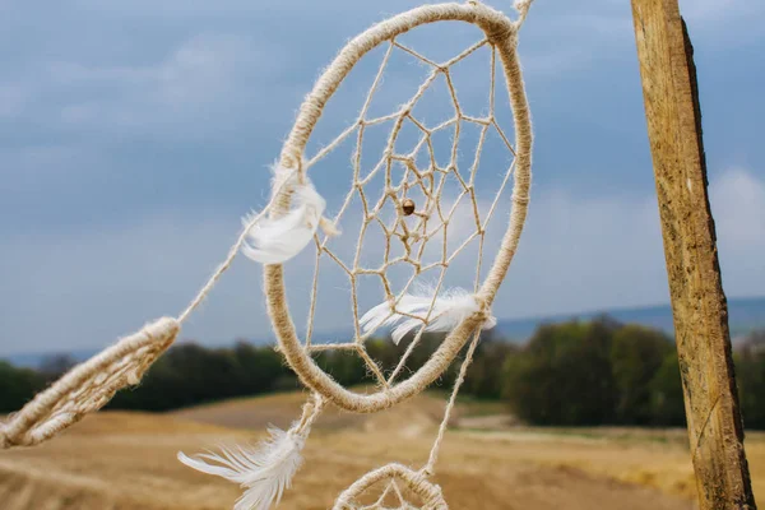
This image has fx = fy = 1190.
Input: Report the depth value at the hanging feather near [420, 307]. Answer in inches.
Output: 29.1 inches.
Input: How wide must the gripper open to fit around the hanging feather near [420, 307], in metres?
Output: 0.025 metres.
